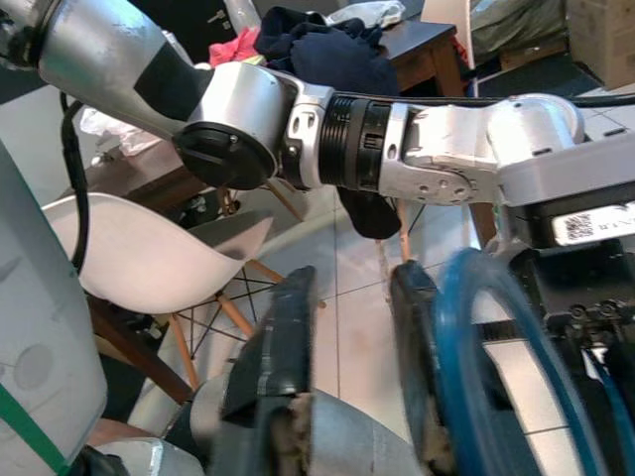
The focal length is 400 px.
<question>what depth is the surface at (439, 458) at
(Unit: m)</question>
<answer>Roughly 0.069 meters from the viewpoint.</answer>
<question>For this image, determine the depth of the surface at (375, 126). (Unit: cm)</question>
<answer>It's 25.0 centimeters away.</answer>
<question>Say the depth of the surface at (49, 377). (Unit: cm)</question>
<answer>About 19.7 centimeters.</answer>
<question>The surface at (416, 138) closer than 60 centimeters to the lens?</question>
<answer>Yep</answer>
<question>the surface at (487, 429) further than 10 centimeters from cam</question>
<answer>Nope</answer>
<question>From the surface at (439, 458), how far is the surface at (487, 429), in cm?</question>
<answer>My estimate is 1.0 centimeters.</answer>
